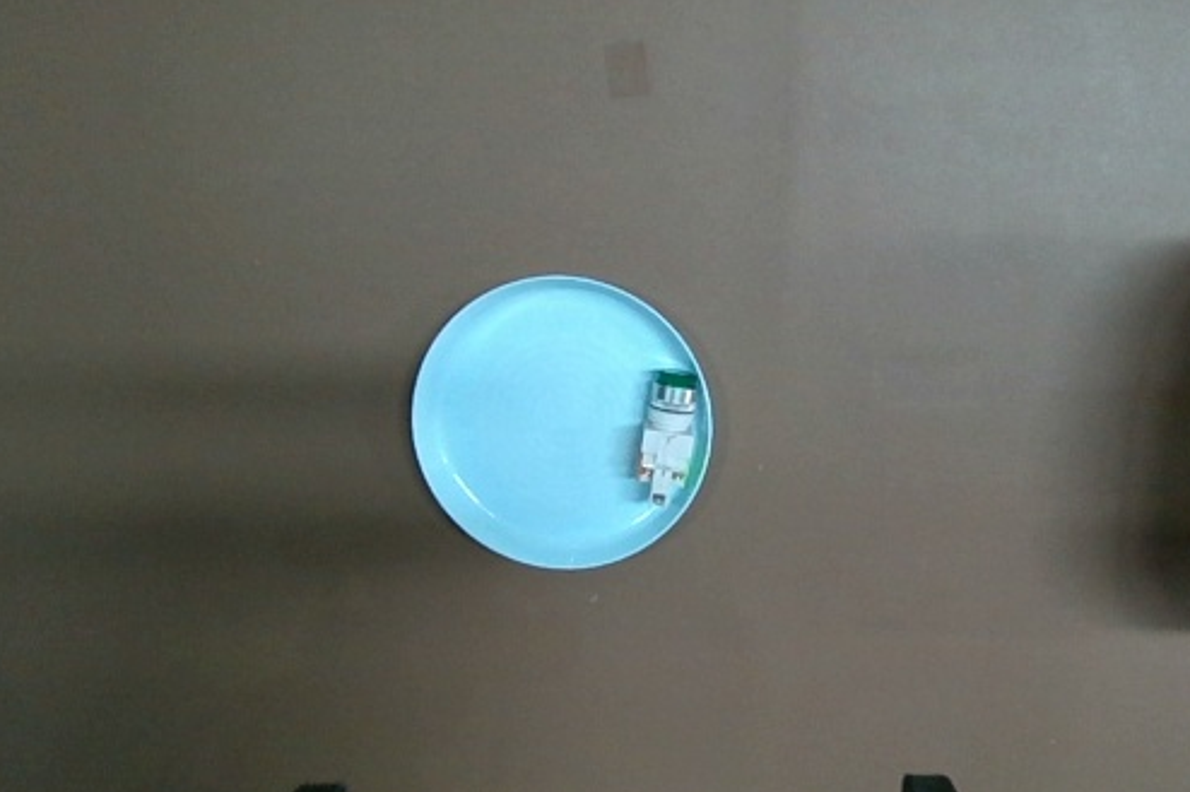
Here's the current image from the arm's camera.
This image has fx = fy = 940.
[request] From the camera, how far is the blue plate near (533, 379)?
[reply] That's 58.3 centimeters.
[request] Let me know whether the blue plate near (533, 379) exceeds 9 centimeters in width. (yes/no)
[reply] Yes
